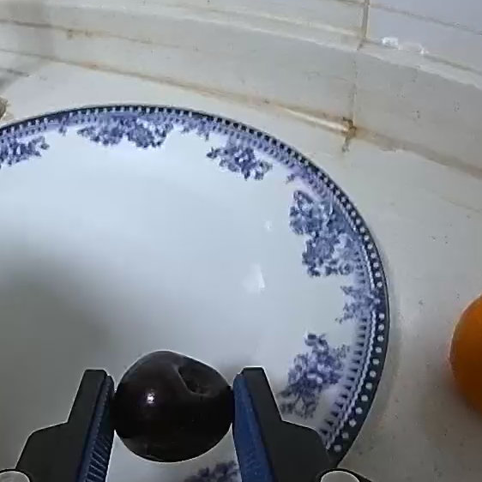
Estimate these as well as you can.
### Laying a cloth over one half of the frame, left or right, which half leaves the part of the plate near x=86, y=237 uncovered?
right

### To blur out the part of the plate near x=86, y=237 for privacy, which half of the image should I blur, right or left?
left

